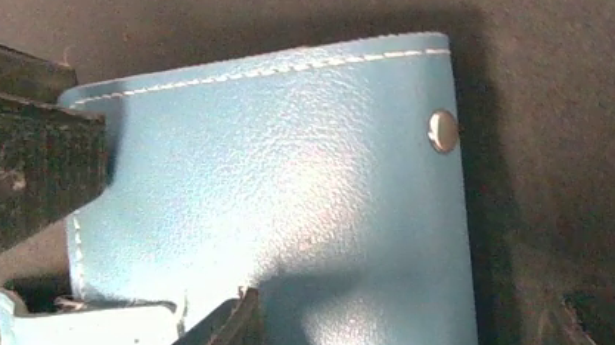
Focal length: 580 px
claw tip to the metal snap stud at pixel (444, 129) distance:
3.4cm.
